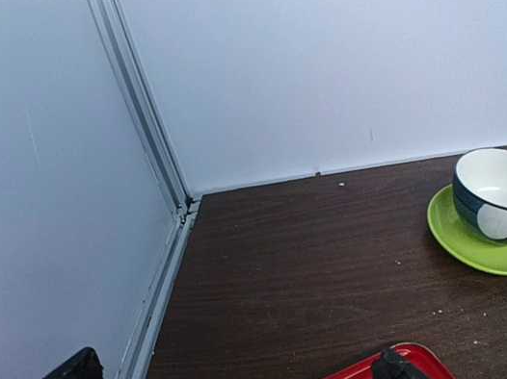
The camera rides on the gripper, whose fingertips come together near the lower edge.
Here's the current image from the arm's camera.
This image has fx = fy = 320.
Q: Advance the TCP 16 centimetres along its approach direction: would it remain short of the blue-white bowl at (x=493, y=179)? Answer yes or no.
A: yes
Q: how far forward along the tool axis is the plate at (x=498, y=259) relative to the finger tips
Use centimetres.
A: 13.0 centimetres more.
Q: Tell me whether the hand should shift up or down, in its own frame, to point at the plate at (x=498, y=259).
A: Shift down.
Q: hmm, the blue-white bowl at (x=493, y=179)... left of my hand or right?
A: I'm going with right.
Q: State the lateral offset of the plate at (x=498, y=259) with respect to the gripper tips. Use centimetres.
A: That's 24.8 centimetres to the right.
